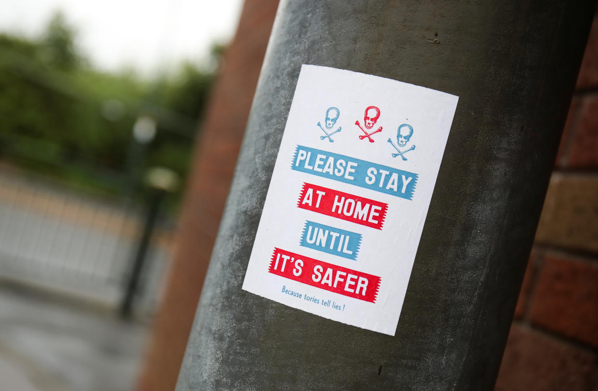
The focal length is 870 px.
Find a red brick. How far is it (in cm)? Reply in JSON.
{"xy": [568, 132], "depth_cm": 78.7}
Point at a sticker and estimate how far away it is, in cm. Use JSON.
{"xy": [350, 197], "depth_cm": 50.4}
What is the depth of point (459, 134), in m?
0.507
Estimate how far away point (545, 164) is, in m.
0.532
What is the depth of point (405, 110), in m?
0.506
